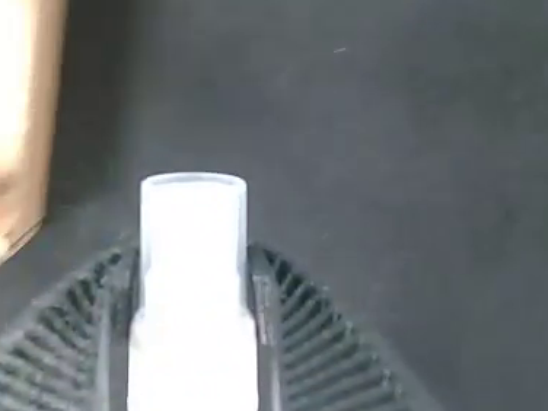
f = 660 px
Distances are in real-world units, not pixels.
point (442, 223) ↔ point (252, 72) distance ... 4.0 in.
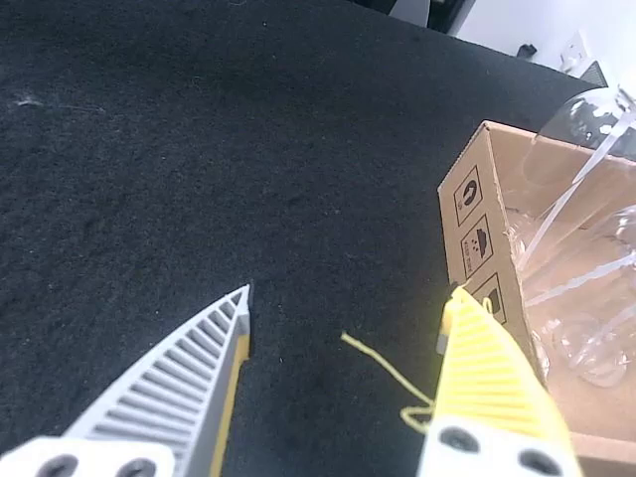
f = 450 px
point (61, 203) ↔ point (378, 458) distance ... 7.1 in.
